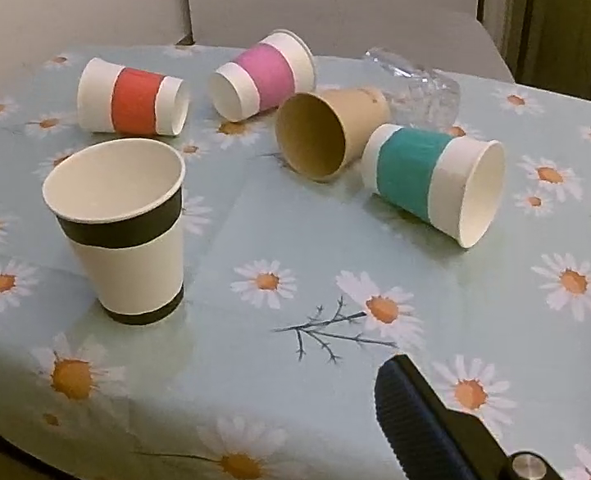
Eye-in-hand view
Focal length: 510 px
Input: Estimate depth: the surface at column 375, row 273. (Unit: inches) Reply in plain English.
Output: Looking through the camera, the surface at column 375, row 273 is about 12.6 in away.
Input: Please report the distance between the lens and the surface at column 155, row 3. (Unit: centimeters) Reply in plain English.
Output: Measured from the camera, the surface at column 155, row 3 is 145.4 cm away.
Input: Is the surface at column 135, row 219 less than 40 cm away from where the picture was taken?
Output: Yes
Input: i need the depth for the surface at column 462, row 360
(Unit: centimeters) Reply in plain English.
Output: Along the camera's viewing axis, the surface at column 462, row 360 is 27.0 cm out.
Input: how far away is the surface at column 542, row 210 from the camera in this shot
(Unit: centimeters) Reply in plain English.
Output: In this image, the depth of the surface at column 542, row 210 is roughly 37.7 cm.
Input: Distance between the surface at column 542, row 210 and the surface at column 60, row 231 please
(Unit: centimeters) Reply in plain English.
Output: The segment joining the surface at column 542, row 210 and the surface at column 60, row 231 has a length of 37.9 cm.
